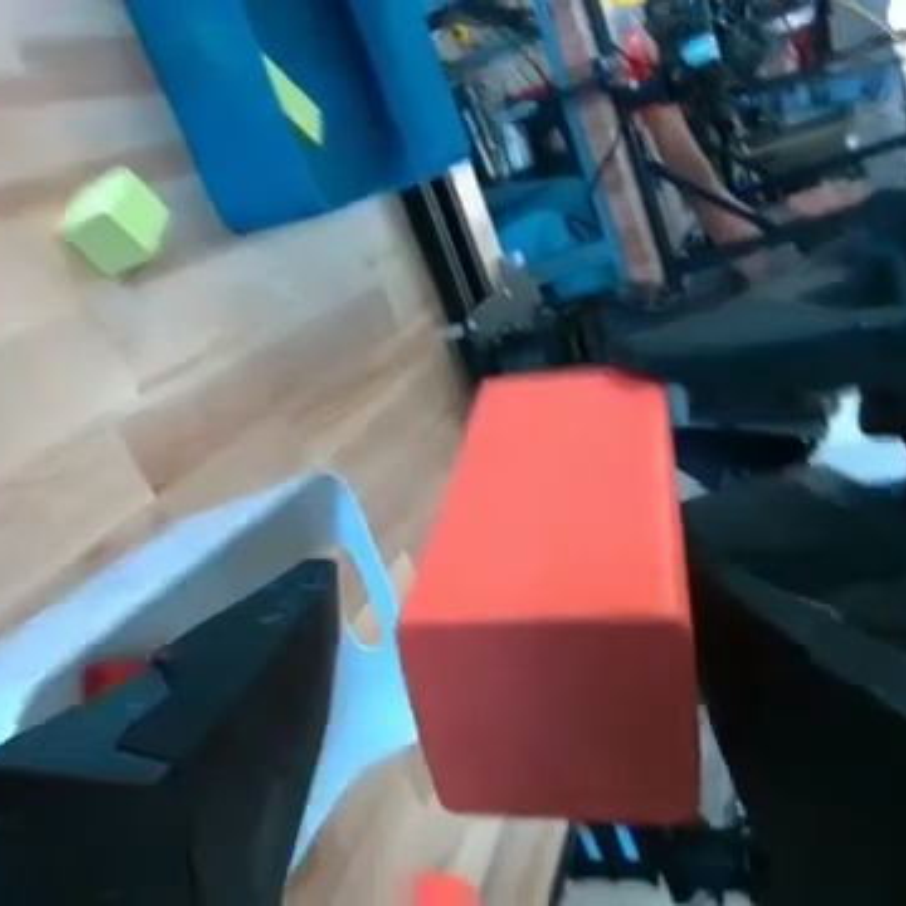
Which of the green block seen at x=114, y=222 or the orange block seen at x=544, y=627 does not have the other one to its right, from the camera's view?
Answer:
The orange block
If something were placed exactly halfway between the green block seen at x=114, y=222 and the orange block seen at x=544, y=627, would it appear to the right of the green block seen at x=114, y=222?
Answer:
Yes
A caption banner slides in from one edge of the photo. From which edge, top or bottom, must it come to cover the green block seen at x=114, y=222 before the orange block seen at x=544, y=627?
Answer:
Top
If the rule is 'grab the green block seen at x=114, y=222 unless it is farther from the camera than the orange block seen at x=544, y=627', should the green block seen at x=114, y=222 be grabbed?
Answer:
No
